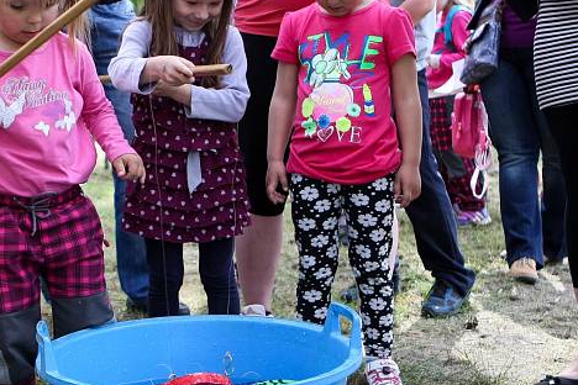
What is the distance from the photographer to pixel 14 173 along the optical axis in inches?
93.0

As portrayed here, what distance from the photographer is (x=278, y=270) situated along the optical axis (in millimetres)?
4629

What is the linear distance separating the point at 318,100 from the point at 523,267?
1.93 m

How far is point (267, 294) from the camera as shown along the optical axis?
130 inches

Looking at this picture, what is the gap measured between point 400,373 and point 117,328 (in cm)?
103

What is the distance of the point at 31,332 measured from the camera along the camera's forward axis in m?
2.40

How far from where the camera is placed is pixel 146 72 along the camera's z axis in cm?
259

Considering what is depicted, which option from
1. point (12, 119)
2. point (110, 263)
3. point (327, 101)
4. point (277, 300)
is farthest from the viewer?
point (110, 263)

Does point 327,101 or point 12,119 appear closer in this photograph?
point 12,119

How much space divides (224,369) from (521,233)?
2247 millimetres

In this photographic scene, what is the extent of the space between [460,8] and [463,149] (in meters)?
1.32

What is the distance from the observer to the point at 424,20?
13.5 ft

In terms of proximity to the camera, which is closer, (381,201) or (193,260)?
(381,201)

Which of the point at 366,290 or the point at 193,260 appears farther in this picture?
the point at 193,260

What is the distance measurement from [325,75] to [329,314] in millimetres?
739

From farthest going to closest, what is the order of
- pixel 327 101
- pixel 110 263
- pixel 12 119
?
pixel 110 263 > pixel 327 101 > pixel 12 119

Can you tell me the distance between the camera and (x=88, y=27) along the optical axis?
2706 mm

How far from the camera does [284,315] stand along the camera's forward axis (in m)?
3.81

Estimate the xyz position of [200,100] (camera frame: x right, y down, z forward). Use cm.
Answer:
(-25, -26, 272)

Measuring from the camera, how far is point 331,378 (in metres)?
2.02

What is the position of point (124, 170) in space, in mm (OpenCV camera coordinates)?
(-403, -53, 2375)

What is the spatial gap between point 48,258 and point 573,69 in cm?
140

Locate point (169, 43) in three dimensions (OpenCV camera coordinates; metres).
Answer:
(-0.34, -0.42, 2.75)
